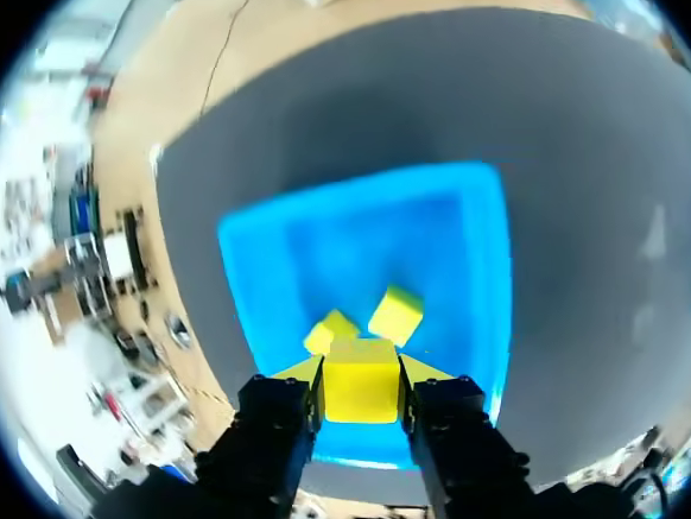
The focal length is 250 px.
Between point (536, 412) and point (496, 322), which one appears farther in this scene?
point (536, 412)

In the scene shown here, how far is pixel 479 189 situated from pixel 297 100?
16.9 cm

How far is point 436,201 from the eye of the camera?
173 millimetres

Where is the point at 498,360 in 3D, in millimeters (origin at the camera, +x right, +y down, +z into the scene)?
(89, 59, 118)

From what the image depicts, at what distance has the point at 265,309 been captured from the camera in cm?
17.8

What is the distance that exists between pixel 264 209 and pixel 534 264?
0.199 meters

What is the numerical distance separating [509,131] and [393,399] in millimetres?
194

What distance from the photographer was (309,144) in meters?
0.188

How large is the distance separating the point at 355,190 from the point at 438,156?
8.5cm

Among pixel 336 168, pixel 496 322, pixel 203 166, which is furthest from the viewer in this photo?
pixel 203 166

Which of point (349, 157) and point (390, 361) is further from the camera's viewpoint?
point (349, 157)

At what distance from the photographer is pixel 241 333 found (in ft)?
0.847

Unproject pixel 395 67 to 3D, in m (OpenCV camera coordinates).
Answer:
(0.038, -0.156, 0.155)

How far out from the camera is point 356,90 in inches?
6.64

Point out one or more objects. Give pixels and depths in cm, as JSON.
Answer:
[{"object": "yellow cube", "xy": [361, 386], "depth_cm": 9.6}]

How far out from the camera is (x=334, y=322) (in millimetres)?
206

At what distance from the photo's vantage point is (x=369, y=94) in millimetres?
166

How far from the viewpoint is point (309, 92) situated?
0.179 metres
